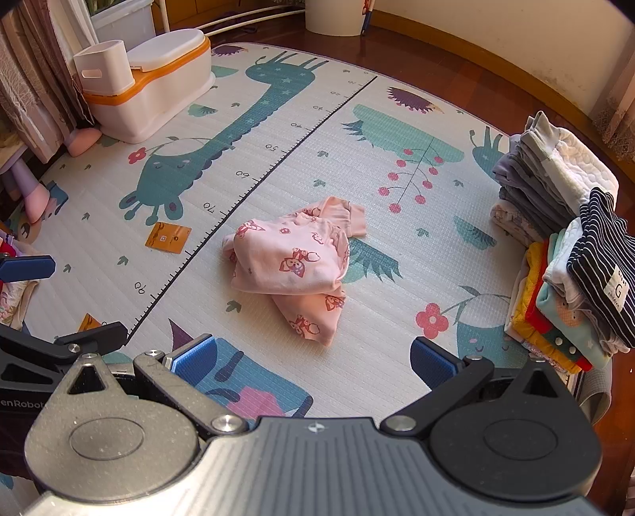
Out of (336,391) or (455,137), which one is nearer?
(336,391)

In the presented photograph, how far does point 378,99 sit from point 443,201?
0.403 m

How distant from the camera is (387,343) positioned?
17.56 inches

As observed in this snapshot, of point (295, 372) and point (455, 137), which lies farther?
point (455, 137)

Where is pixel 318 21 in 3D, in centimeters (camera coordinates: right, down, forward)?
(2.4, -113.7, 101.5)

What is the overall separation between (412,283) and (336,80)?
27.52 inches

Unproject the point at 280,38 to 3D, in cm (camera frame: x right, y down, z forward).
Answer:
(-14.1, -100.4, 100.6)

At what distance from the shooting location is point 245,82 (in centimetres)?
78.6

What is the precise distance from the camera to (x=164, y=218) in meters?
0.541

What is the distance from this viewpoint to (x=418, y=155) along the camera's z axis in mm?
646

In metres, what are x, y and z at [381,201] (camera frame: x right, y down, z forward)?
(0.137, -0.132, 0.573)

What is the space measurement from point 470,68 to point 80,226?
1603mm

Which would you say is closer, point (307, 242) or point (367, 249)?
point (307, 242)

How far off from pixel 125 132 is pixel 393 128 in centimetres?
72.7

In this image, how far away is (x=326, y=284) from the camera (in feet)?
1.285

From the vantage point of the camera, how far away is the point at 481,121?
0.753 m

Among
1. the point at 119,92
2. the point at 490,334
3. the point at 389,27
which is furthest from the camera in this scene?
the point at 389,27

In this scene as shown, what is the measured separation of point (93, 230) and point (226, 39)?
107.4cm

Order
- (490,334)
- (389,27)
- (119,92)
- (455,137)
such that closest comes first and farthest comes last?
(490,334)
(119,92)
(455,137)
(389,27)

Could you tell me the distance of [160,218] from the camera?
542 millimetres

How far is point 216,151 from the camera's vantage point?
2.068 ft

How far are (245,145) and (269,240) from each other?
33.8cm

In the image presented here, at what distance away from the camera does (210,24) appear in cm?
101.9
